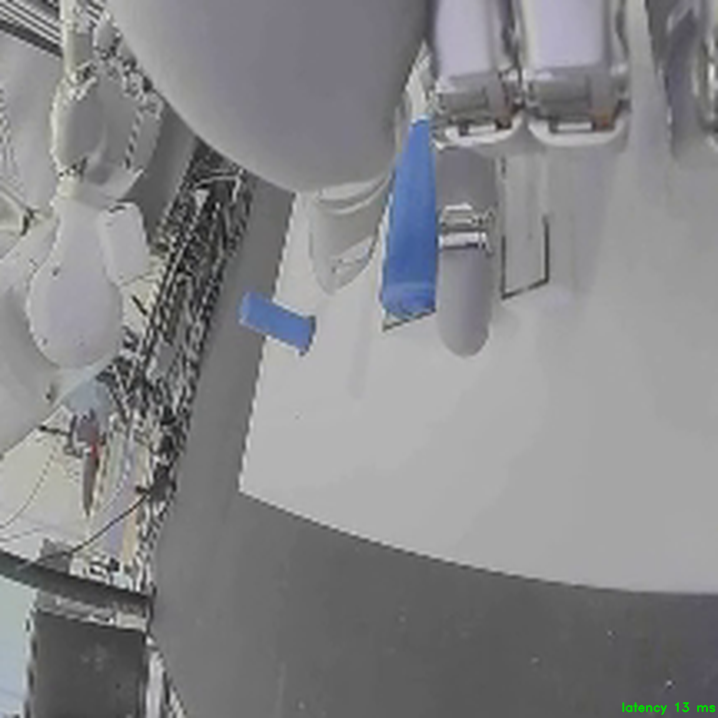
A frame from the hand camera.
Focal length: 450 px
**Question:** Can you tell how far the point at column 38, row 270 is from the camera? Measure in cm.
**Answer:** Looks like 29.9 centimetres.

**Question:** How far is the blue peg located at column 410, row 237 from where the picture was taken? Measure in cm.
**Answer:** Roughly 15.7 centimetres from the viewpoint.

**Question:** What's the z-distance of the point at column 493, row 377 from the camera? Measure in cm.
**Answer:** It's about 14.4 centimetres away.

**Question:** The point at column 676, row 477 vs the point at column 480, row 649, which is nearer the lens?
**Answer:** Looks like the point at column 676, row 477.

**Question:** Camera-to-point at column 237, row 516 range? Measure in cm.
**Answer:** I'd say 33.7 centimetres.

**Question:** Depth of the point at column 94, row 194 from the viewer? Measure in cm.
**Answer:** Looks like 32.8 centimetres.

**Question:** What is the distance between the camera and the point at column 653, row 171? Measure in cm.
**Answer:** About 10.2 centimetres.

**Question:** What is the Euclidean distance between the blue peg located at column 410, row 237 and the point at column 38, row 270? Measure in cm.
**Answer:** I'd say 30.5 centimetres.

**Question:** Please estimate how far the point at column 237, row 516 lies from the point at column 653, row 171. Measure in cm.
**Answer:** roughly 32.1 centimetres

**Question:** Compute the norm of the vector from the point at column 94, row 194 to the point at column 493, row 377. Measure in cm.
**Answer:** roughly 34.0 centimetres

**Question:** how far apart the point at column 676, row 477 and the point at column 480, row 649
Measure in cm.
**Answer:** Close to 7.5 centimetres.

